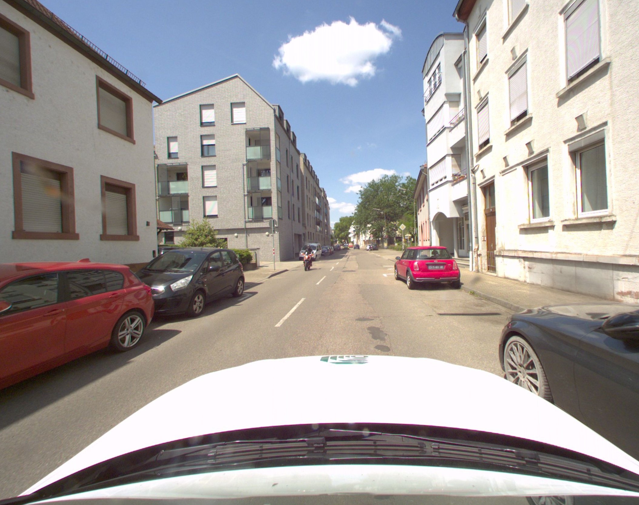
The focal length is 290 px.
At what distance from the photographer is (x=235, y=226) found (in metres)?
28.3

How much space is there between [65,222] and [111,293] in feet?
15.6

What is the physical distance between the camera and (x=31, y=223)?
7280mm

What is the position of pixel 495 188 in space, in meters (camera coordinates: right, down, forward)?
(6.56, -2.33, 10.40)

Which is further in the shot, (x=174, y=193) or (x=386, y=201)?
(x=386, y=201)

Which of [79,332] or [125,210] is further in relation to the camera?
[125,210]

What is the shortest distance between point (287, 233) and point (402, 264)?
2203 cm

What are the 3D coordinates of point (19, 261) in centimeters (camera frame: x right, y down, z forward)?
(-644, 18, 687)

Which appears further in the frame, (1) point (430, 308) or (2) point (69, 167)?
(2) point (69, 167)

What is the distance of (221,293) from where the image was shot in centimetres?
853

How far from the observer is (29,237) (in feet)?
23.1

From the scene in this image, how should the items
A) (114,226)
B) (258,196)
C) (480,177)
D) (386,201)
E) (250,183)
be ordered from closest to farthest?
1. (114,226)
2. (480,177)
3. (250,183)
4. (258,196)
5. (386,201)

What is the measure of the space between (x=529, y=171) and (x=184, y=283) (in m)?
10.3

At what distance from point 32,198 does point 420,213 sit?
92.3 ft

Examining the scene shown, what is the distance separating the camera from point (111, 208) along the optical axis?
952cm

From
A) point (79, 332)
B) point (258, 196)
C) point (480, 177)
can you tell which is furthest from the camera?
point (258, 196)

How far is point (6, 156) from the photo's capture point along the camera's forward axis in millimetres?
6651

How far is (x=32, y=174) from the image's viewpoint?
7297 millimetres

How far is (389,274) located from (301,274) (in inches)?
200

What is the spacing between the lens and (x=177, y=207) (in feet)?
102

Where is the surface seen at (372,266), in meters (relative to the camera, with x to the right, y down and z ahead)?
(3.62, 0.93, 19.56)

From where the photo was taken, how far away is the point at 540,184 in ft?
28.7

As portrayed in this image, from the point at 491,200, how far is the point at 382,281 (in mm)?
5501
